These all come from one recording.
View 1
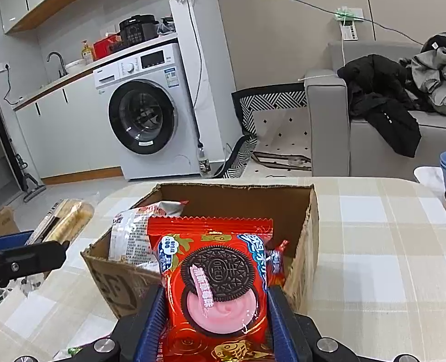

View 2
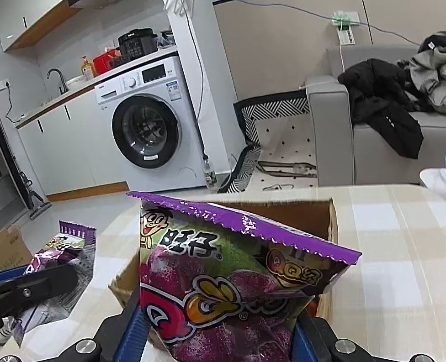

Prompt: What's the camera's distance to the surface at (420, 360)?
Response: Roughly 6 cm

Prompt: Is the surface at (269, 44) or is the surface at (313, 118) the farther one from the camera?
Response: The surface at (269, 44)

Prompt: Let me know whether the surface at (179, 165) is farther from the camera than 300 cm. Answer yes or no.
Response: No

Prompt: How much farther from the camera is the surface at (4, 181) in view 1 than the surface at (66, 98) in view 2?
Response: 94 cm

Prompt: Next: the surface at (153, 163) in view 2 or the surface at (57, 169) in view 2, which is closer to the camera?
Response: The surface at (153, 163) in view 2

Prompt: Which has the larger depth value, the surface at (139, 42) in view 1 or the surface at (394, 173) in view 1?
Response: The surface at (139, 42) in view 1

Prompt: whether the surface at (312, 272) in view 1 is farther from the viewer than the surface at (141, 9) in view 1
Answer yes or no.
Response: No

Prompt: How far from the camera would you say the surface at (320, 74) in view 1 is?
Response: Roughly 173 cm

